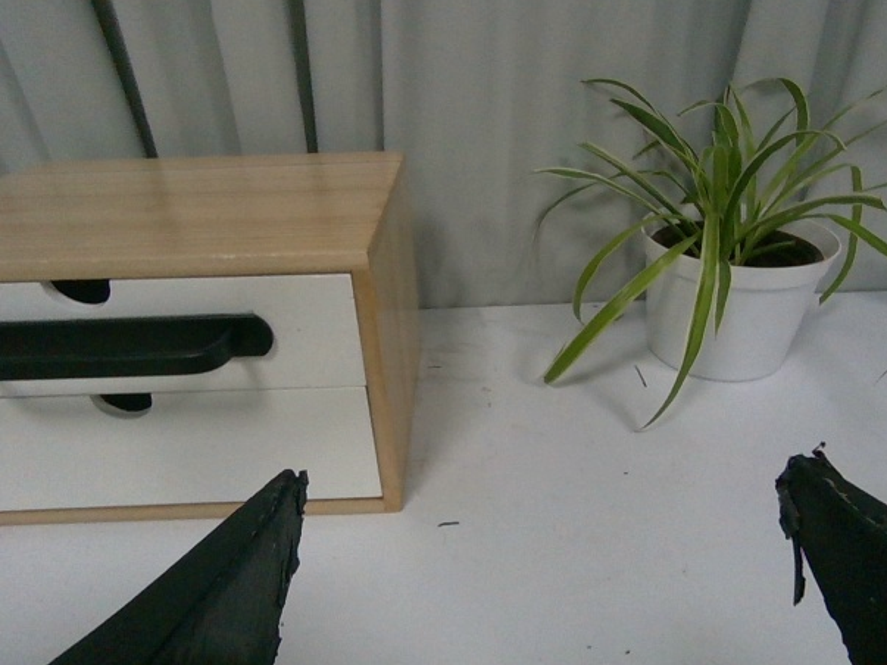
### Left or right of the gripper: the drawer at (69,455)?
That's left.

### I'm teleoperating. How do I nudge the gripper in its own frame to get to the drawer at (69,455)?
It's 28.5 cm left, 19.7 cm down and 23.0 cm forward.

